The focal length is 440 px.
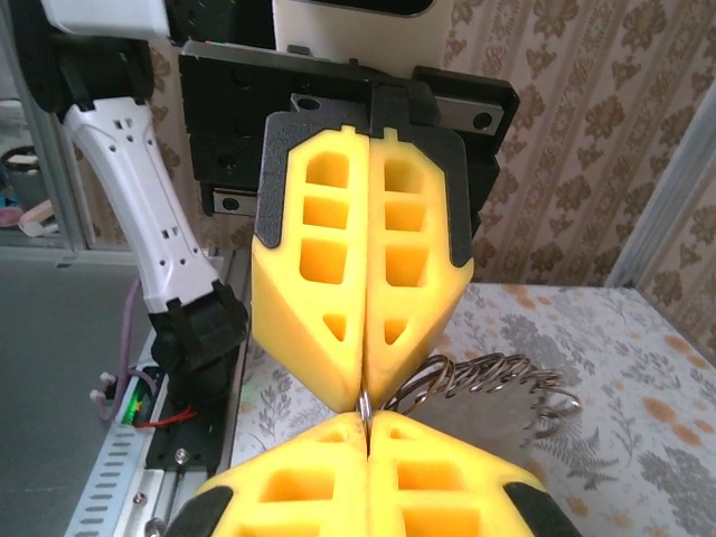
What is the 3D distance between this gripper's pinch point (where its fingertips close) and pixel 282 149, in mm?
68

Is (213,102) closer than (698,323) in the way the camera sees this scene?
Yes

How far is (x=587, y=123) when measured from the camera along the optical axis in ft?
2.34

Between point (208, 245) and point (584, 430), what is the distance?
2.095ft

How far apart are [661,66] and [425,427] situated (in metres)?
0.82

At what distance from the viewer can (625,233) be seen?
0.85 metres

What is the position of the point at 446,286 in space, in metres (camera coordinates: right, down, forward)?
(0.019, 0.004, 0.100)

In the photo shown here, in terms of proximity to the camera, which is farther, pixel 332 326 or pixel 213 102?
pixel 213 102

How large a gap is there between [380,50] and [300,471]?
117mm

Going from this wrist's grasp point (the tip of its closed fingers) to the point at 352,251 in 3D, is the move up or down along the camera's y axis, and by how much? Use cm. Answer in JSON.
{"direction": "up", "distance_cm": 3.9}

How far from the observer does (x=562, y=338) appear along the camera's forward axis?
68.1 cm

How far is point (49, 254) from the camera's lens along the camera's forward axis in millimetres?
692

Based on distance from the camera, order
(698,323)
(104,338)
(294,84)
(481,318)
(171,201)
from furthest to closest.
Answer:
(698,323) > (481,318) > (104,338) > (171,201) > (294,84)

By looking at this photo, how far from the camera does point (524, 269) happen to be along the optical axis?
34.29 inches

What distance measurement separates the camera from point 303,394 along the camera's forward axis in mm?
531

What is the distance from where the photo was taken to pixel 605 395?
0.59 m

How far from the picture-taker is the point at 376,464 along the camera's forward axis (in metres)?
0.07

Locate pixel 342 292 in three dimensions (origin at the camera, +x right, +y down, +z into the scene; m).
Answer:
(-0.004, 0.005, 0.092)

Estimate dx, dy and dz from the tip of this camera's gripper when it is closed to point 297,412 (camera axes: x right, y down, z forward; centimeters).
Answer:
(-7.6, 13.3, 41.6)

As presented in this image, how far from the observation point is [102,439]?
0.45m

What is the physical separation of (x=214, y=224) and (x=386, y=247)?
27.51 inches

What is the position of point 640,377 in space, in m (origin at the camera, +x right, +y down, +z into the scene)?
(0.407, 0.159, 0.630)

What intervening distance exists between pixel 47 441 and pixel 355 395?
49.8 cm

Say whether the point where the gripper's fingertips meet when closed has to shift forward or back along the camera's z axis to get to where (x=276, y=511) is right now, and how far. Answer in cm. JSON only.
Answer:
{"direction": "back", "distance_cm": 3.5}

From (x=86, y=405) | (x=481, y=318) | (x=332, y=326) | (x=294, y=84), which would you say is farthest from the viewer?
(x=481, y=318)

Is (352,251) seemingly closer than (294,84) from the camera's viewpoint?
Yes

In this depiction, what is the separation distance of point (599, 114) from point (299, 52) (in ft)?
2.40
